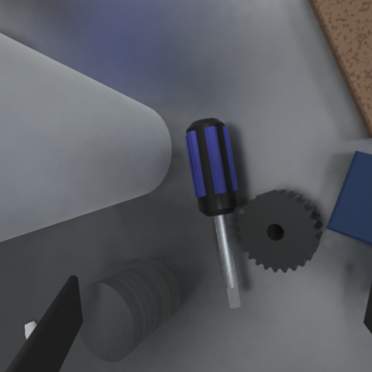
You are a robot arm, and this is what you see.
depth gap point (100, 218) vs the gear seen at (269, 237): 7.1 cm
estimated depth of the cup seen at (37, 140): 8.7 cm
camera range to the screwdriver seen at (215, 187): 13.4 cm
depth order point (134, 331) vs point (147, 12) - farther: point (147, 12)
camera-to-point (84, 328) distance: 14.9 cm
point (149, 339) distance to camera: 18.3 cm
point (115, 243) range from camera: 19.2 cm
point (166, 200) depth from viewpoint: 17.1 cm
